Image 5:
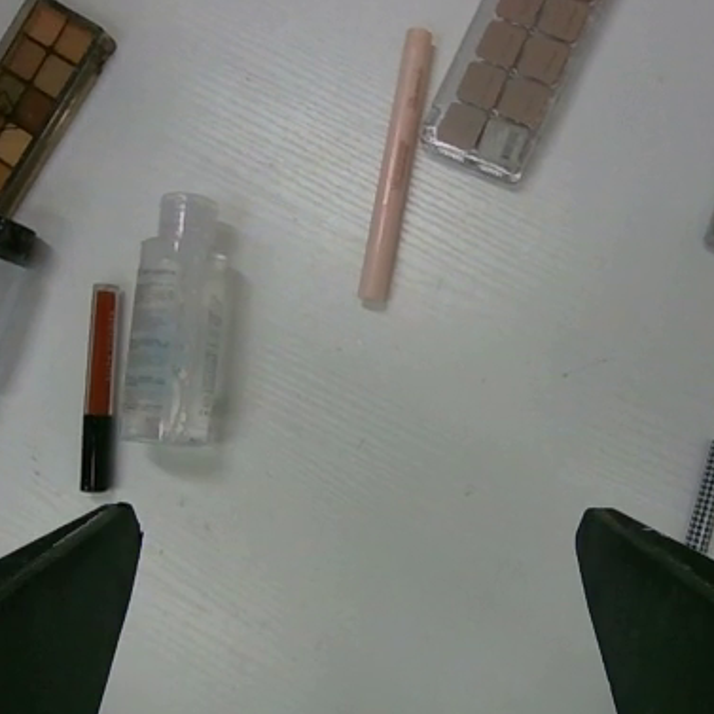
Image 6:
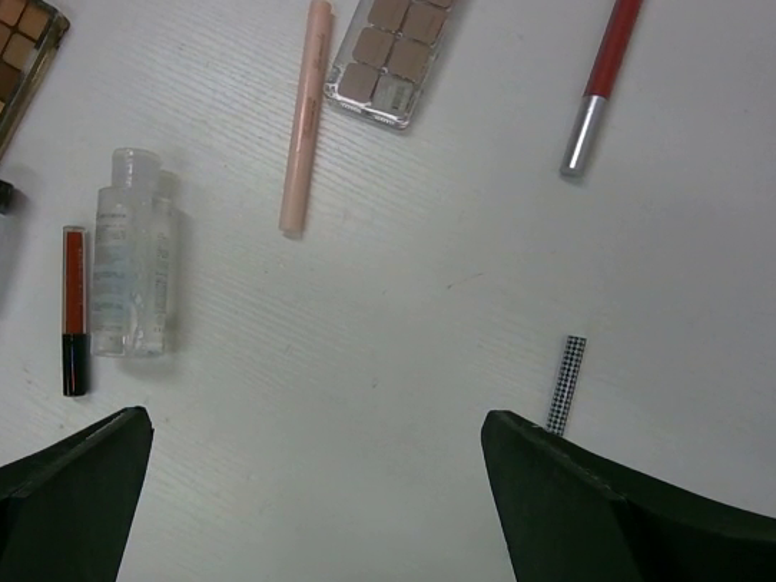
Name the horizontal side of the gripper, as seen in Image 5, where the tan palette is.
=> left
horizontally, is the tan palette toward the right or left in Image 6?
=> left
